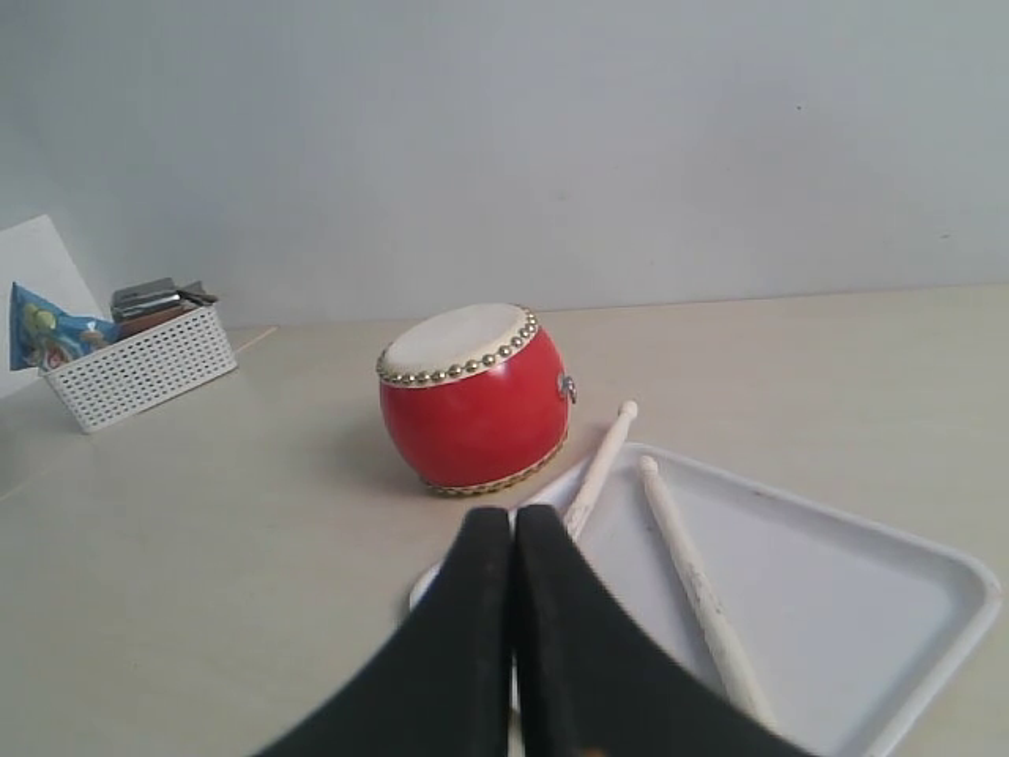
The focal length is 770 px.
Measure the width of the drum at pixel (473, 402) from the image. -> 13.5 centimetres.
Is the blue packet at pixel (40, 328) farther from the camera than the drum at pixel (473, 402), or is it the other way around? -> The blue packet.
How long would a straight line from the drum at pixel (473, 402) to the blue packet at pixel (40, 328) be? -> 69.2 centimetres.
